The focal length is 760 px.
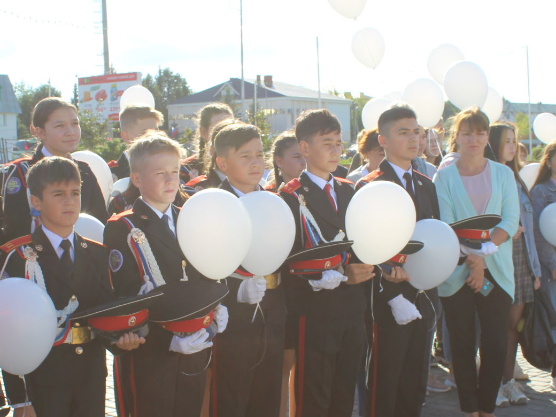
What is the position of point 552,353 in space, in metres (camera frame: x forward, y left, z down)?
(6.17, -2.18, 1.16)

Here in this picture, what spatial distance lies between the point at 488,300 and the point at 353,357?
1.59m

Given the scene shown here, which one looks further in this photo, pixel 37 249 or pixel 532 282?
pixel 532 282

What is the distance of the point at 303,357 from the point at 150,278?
1.10 meters

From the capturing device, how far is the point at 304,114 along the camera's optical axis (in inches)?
179

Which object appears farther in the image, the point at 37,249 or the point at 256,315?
the point at 256,315

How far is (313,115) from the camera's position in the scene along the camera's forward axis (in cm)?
445

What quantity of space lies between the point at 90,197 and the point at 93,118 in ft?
93.8

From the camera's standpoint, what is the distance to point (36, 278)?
3.30 meters

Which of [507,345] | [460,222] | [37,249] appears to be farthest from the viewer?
[507,345]

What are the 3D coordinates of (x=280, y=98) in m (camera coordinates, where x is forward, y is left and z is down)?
(75.77, -0.19, -10.92)

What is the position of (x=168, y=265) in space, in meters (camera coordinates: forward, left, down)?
(3.56, 0.52, 0.27)

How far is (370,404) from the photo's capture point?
4662 millimetres

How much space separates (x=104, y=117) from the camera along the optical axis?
150 feet

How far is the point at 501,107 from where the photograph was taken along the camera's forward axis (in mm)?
9174

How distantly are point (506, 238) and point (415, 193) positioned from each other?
0.92 metres

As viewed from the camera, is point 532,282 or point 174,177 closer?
point 174,177

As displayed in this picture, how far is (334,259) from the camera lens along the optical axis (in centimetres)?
402

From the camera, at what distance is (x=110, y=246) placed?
3517mm

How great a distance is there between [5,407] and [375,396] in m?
2.62

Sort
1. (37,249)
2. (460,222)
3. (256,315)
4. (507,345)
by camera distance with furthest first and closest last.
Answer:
(507,345) > (460,222) > (256,315) > (37,249)

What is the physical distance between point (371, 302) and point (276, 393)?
971 millimetres

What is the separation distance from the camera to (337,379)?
4.21m
